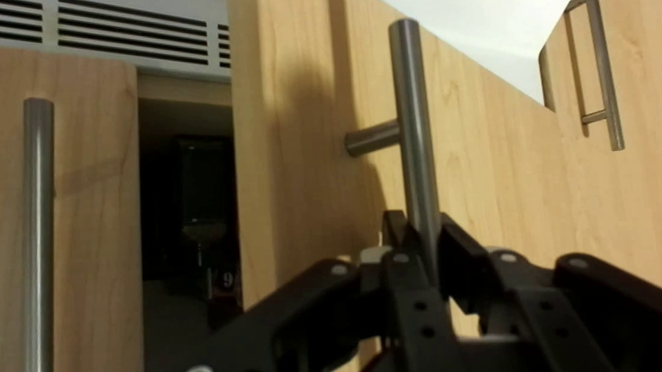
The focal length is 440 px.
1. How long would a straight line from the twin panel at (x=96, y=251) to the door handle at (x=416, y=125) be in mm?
182
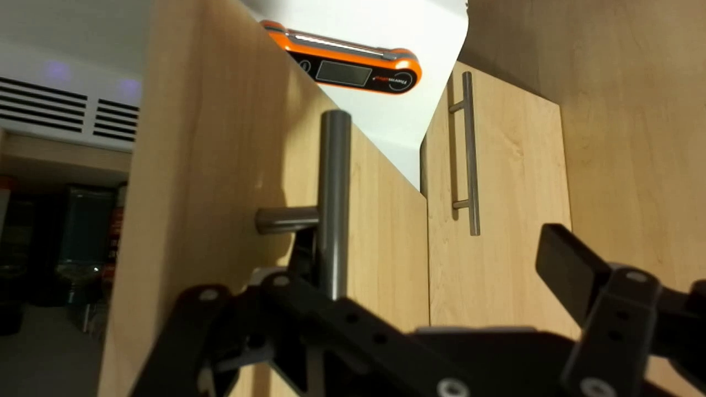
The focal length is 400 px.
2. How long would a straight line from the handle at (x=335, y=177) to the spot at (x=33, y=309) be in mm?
513
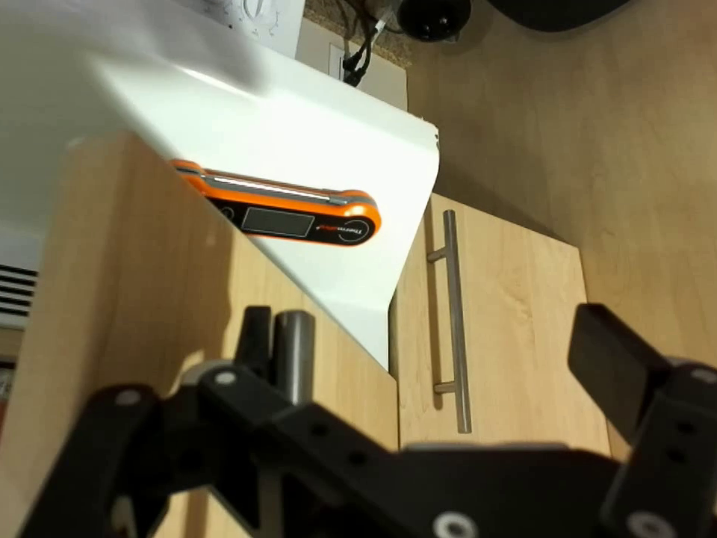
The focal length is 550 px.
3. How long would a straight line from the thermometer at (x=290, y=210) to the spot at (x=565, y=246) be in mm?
466
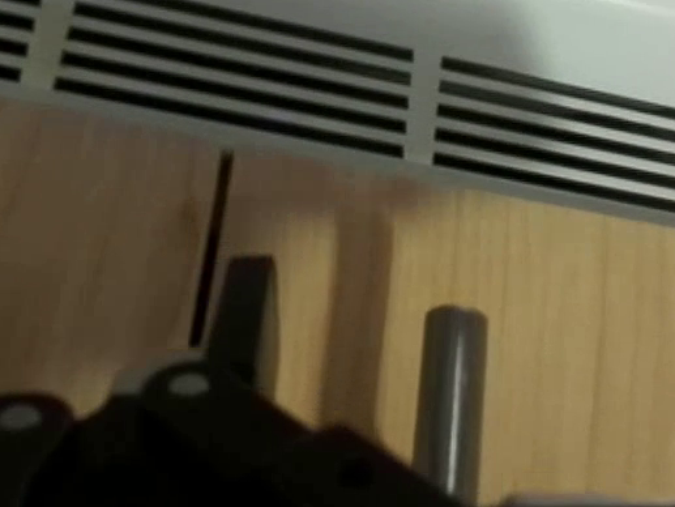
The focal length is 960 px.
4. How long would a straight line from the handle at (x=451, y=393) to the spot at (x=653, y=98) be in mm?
120
